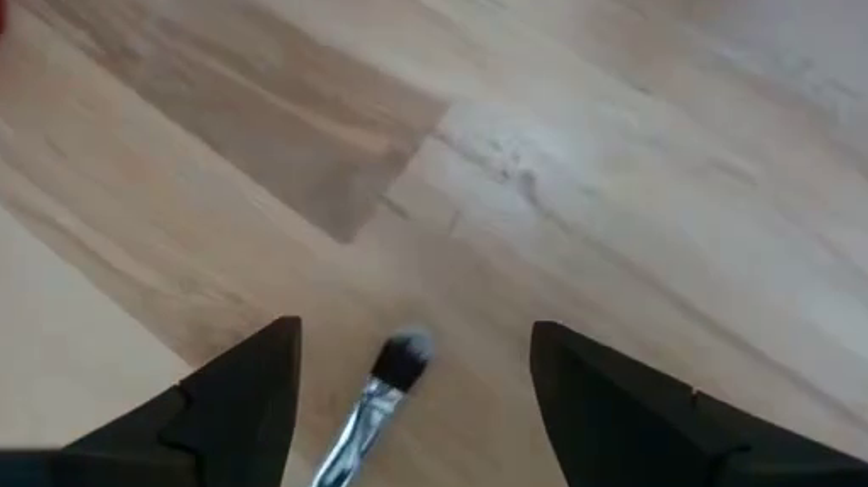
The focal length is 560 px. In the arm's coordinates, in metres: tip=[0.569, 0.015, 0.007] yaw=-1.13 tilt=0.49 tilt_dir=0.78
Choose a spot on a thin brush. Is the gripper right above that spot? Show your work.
Thin brush: pixel (366, 423)
Where the gripper would land: (427, 336)
Error right in the picture ≈ -0.013 m
Error up in the picture ≈ -0.019 m
Picture right, in the arm's axes = (cos(yaw), sin(yaw)) = (cos(-1.13), sin(-1.13)) = (0.427, -0.904)
Picture up, in the arm's axes = (-sin(yaw), cos(yaw)) = (0.904, 0.427)
Move = error right · picture right + error up · picture up = -0.013 · (0.427, -0.904) + (-0.019) · (0.904, 0.427) = (-0.023, 0.004) m
Target = tip + move = (0.569, 0.015) + (-0.023, 0.004) = (0.546, 0.019) m
Length of the move = √((-0.023)² + 0.004²) = 0.023 m
Lined up (within 0.02 m)? 0.023 ≥ 0.02, so no
